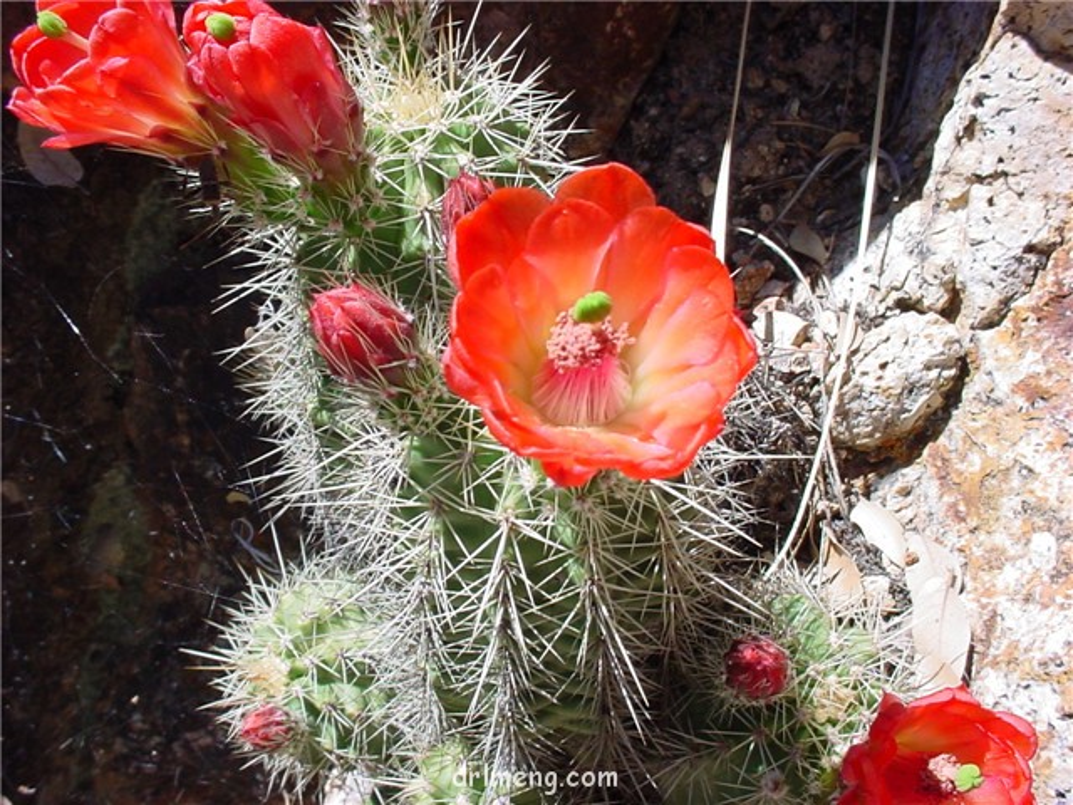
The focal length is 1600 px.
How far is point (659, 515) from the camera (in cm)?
26.3
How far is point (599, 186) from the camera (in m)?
0.238
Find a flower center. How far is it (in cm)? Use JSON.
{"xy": [584, 366], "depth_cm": 24.1}
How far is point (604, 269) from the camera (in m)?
0.244
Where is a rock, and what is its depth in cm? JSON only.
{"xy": [897, 381], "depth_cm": 31.5}
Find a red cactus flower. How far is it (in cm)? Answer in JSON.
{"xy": [594, 329], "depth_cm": 24.1}
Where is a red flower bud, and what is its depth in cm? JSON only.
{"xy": [361, 334], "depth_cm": 25.1}
